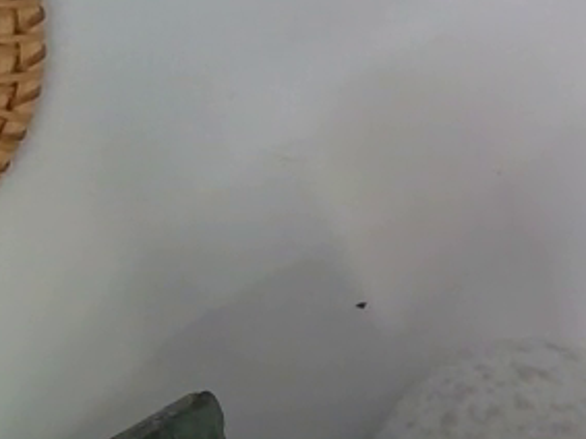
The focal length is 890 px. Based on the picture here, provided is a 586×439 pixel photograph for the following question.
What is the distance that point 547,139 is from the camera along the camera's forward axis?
267 mm

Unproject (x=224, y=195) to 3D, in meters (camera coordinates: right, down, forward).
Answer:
(-0.016, -0.005, 0.234)

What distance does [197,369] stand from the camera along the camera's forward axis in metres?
0.24

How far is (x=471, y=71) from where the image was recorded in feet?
0.84

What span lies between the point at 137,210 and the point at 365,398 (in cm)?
8.3

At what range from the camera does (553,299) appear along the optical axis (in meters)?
0.28

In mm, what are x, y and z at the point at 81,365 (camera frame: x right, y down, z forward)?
(-49, 36, 226)

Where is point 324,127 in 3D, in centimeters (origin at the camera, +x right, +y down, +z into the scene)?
(0.9, -2.4, 24.1)

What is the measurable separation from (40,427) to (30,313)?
28mm

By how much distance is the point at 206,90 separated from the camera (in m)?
0.23

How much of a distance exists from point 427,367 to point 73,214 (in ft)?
0.35

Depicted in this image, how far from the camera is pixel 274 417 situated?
0.25 metres

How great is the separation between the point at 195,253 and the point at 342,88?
5.8cm

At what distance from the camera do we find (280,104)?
9.29 inches

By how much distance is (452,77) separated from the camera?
0.830ft

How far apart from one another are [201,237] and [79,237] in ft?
0.09

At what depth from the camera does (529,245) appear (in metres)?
0.27

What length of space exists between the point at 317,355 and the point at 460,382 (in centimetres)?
4.4
